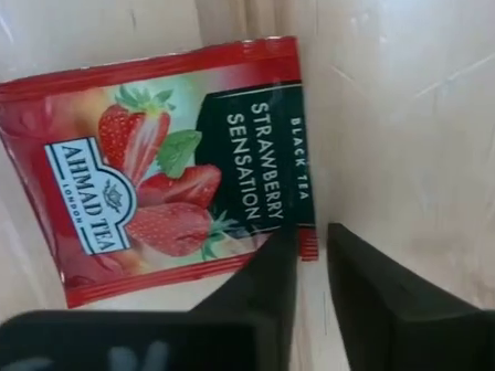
The width across the strawberry tea sachet works out to 7.0 cm.
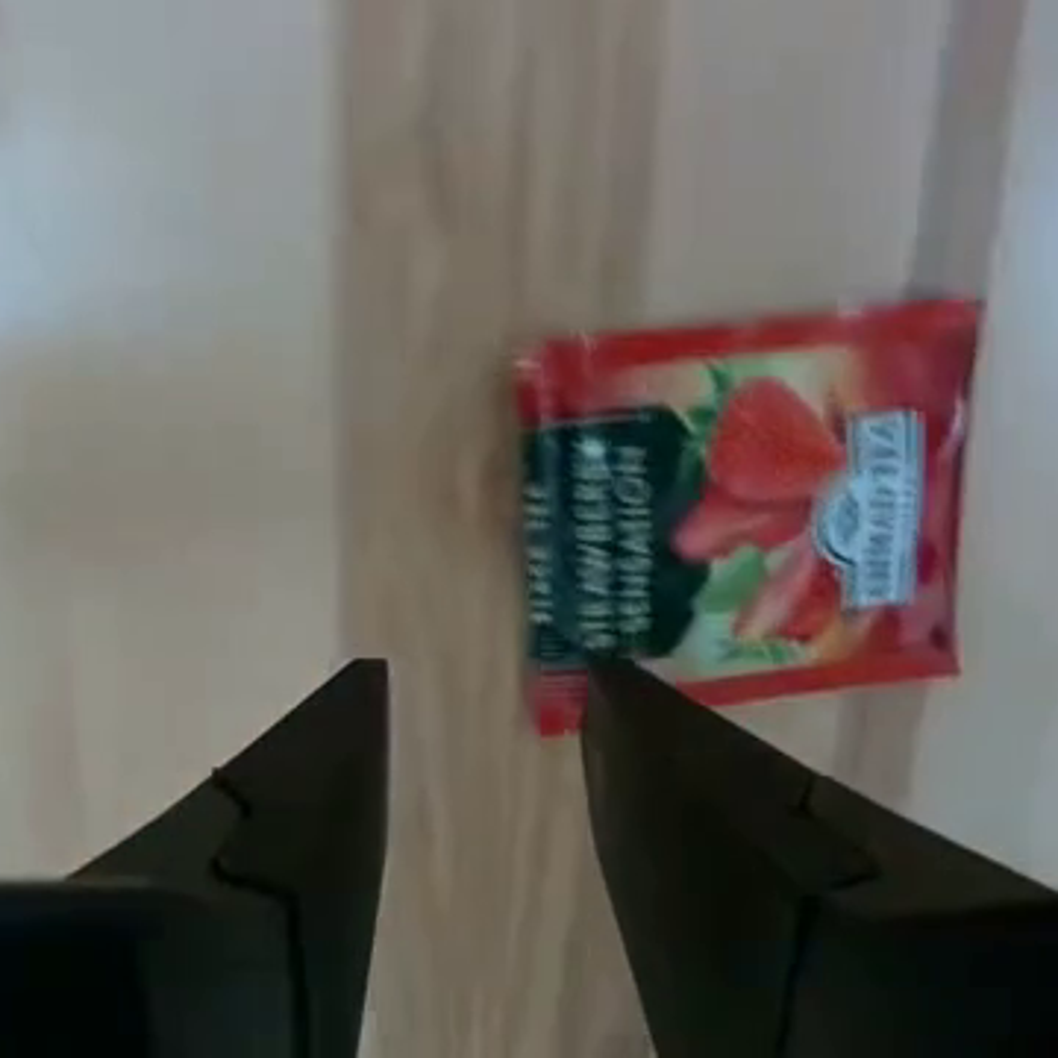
The width across the red strawberry sachet works out to 7.4 cm.
